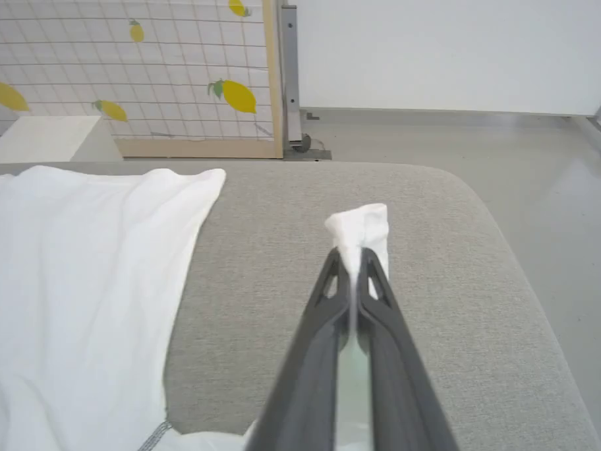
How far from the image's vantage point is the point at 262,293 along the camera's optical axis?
1.027ft

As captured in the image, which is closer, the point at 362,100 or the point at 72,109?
the point at 72,109

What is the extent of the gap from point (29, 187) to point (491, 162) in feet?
3.866

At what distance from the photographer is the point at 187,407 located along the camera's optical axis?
0.252 meters

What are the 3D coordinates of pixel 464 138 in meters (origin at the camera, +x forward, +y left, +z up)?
(1.136, -0.608, 0.323)

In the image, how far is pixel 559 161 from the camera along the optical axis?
104.4cm

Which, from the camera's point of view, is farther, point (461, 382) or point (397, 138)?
point (397, 138)

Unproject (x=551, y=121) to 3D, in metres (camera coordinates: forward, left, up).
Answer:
(1.207, -1.030, 0.430)

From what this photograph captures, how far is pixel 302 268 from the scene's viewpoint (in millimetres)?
332

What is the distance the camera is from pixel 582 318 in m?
0.677

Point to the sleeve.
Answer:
[363, 224]

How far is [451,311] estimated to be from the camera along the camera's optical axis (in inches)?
11.70

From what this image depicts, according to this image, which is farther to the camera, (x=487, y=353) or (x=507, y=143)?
(x=507, y=143)

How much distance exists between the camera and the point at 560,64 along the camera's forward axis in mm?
951

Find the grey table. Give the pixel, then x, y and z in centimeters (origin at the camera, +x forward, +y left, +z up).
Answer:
(287, 253), at (34.6, 1.3, -3.0)

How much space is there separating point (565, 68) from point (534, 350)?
1.148 metres

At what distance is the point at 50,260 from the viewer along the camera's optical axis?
13.47 inches

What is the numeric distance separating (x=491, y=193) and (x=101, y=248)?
1.001 metres

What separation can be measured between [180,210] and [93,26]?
0.659 metres
